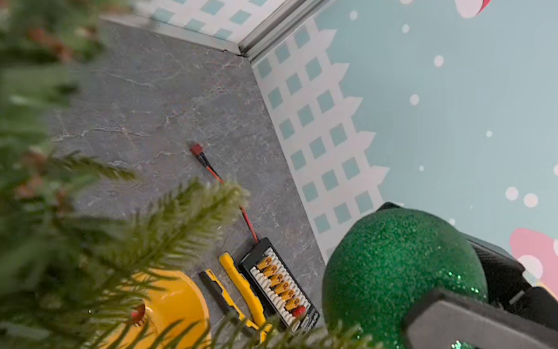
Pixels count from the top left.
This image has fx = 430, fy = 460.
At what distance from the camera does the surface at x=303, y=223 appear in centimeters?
74.4 cm
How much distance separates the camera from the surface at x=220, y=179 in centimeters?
63.8 cm
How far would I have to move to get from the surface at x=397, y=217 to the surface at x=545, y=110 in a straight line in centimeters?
51.3 cm
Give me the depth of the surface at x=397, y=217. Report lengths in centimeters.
13.8 cm
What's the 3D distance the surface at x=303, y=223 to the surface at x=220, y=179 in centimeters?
17.9 cm
